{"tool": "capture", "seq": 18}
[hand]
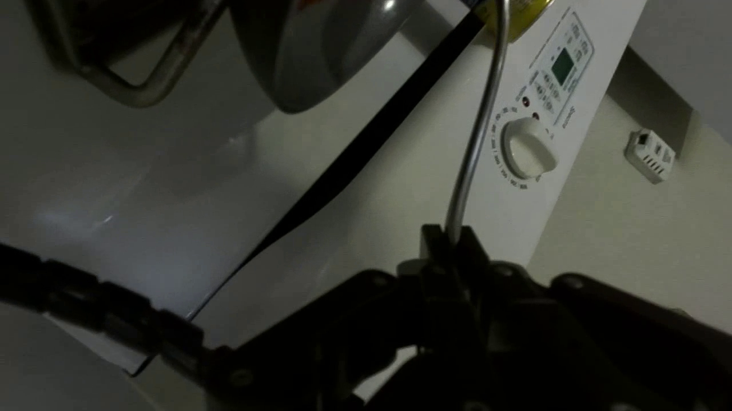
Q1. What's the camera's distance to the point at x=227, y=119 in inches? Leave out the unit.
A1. 10.4

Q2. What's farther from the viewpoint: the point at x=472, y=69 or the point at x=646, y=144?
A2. point at x=646, y=144

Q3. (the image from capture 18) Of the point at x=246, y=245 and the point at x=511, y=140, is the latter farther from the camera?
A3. Yes.

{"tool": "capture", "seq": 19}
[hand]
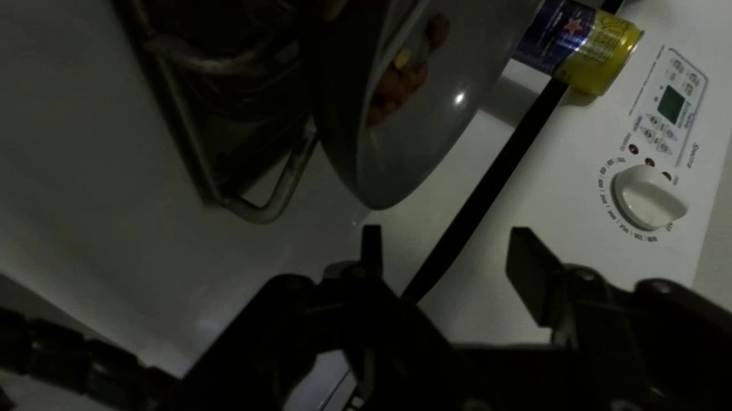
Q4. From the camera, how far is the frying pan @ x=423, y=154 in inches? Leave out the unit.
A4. 9.4

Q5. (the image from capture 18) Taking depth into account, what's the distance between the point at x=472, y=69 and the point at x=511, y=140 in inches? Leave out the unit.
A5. 2.6

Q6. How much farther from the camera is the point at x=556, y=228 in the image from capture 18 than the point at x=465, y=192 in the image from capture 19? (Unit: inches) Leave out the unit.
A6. 11.6

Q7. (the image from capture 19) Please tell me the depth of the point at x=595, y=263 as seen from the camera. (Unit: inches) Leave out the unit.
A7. 11.4

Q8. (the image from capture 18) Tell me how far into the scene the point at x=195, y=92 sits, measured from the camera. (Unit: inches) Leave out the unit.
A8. 10.0

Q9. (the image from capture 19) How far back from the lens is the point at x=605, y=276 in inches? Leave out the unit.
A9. 11.3

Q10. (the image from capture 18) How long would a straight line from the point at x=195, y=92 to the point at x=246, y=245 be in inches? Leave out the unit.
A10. 3.9

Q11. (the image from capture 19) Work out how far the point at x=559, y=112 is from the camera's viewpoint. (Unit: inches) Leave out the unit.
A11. 13.7

